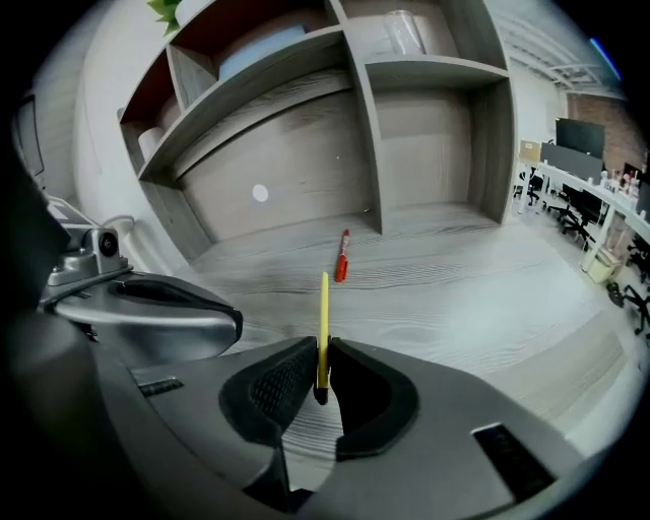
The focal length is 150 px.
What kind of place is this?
It looks like an office or workspace with desks, chairs and monitors.
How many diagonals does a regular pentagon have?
A regular pentagon has five diagonals.
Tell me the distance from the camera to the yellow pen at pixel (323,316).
About 4.6in
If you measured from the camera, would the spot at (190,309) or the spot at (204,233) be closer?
The spot at (190,309)
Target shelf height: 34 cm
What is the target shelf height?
34 cm
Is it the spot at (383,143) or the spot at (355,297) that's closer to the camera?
The spot at (355,297)
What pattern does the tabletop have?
It has a pale grey, streaky wood-grain pattern.
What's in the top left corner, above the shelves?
Green leaves
